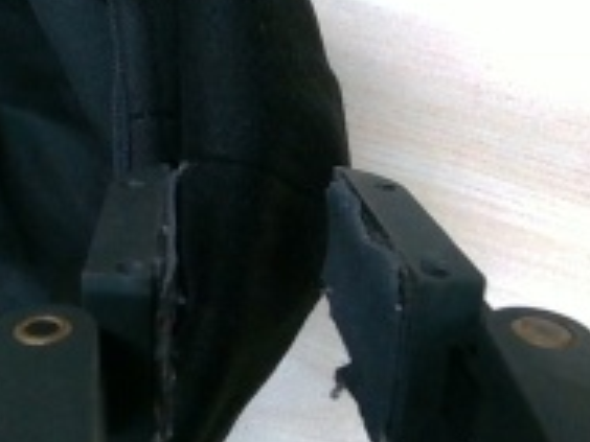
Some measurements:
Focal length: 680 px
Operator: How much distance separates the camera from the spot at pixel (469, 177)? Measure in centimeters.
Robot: ~22.8 cm
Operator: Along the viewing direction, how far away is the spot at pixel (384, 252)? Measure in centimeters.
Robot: ~8.4 cm
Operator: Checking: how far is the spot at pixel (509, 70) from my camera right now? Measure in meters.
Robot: ~0.225 m
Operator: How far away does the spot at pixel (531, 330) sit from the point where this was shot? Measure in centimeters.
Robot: ~7.6 cm
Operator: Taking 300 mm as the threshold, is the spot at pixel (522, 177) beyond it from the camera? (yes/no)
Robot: no
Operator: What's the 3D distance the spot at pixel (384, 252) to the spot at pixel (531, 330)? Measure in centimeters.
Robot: ~1.8 cm
